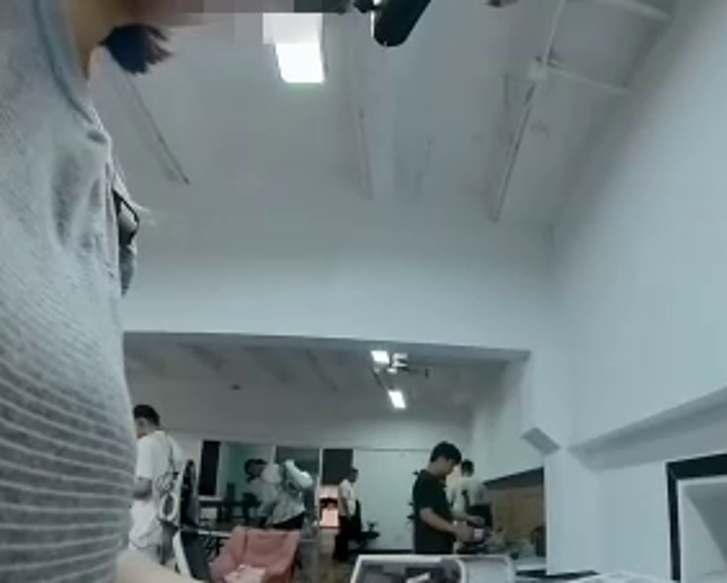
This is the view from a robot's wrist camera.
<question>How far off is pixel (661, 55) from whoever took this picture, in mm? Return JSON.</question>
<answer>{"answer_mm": 1250}</answer>
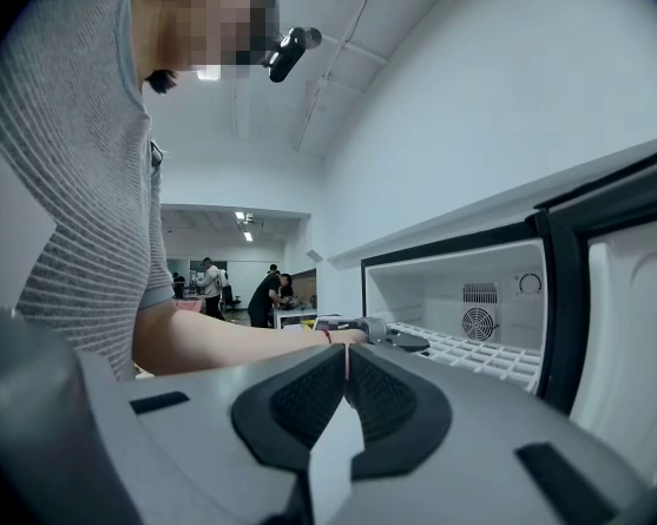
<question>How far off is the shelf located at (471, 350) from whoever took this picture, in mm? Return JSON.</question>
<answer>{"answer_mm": 217}</answer>
